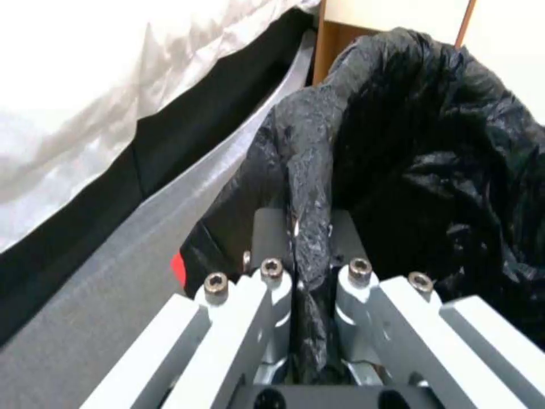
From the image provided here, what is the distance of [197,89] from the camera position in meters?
0.442

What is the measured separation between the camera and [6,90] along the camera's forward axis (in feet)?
0.599

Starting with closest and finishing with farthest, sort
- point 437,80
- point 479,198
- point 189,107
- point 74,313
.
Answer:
1. point 437,80
2. point 479,198
3. point 74,313
4. point 189,107

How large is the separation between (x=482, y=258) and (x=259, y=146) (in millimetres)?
183

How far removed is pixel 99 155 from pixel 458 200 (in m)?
0.319

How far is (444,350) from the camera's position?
63mm

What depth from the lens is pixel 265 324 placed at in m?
0.083

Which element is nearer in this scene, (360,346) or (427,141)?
(360,346)

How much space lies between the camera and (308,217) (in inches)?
4.07

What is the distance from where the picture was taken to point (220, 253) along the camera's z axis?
0.173 meters

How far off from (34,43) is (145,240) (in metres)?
0.243

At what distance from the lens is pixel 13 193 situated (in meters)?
0.207

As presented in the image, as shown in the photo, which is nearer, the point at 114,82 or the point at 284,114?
the point at 284,114

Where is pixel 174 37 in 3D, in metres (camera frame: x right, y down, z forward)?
(-0.114, -0.145, 0.320)

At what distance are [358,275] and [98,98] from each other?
0.836 feet

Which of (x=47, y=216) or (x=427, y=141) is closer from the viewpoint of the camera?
(x=427, y=141)

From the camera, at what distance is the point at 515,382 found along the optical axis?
6.2cm

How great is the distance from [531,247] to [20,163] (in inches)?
14.38

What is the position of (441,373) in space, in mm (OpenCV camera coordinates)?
(37, 28, 60)

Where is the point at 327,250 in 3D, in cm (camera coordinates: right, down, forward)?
(2.0, 1.2, 9.8)

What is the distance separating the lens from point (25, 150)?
202mm

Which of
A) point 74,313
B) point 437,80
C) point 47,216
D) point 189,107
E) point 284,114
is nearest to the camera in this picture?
point 284,114

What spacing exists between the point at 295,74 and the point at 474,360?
31.64 inches
